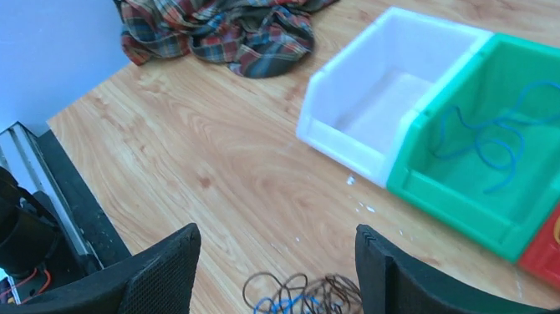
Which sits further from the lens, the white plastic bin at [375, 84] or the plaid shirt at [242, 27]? plaid shirt
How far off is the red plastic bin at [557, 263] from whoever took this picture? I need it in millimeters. 254
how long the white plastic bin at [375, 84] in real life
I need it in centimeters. 19
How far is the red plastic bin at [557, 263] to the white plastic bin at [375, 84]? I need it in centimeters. 28
